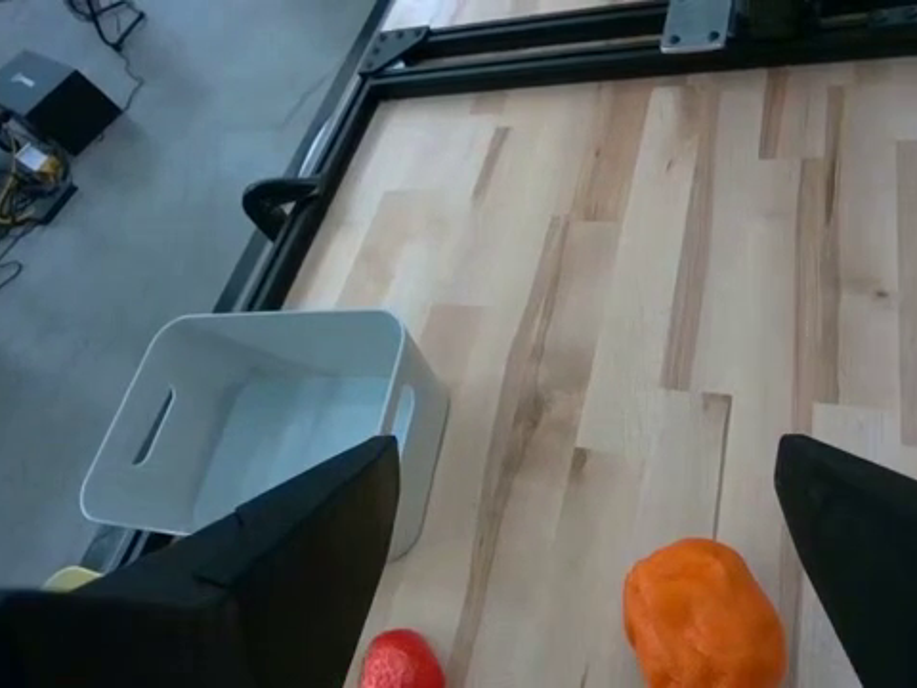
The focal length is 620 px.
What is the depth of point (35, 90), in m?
2.484
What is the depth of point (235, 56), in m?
2.624
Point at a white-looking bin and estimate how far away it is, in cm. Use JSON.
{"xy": [264, 390], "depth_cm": 46.4}
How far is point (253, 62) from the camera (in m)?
2.560
